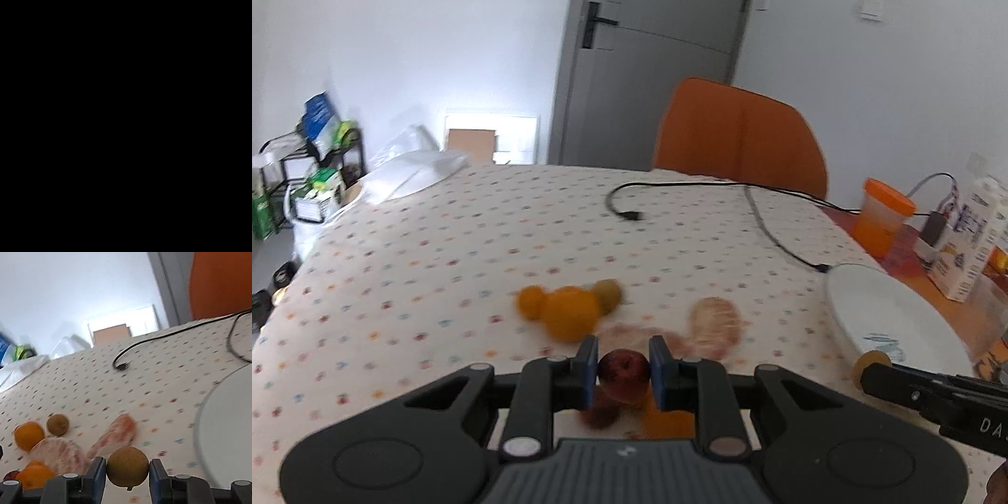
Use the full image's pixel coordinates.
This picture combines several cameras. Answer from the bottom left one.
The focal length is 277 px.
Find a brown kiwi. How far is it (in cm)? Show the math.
Location: (127, 466)
Endpoints: (117, 486), (137, 448)
Span in the image = sqrt((137 - 117)^2 + (486 - 448)^2) = 43 px
True span ≈ 2.0 cm
Depth = focal length * true span / span in the image = 277 * 2.0 / 43 = 12.9 cm
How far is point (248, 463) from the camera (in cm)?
19.5
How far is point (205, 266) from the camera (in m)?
0.651
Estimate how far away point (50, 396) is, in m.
0.452
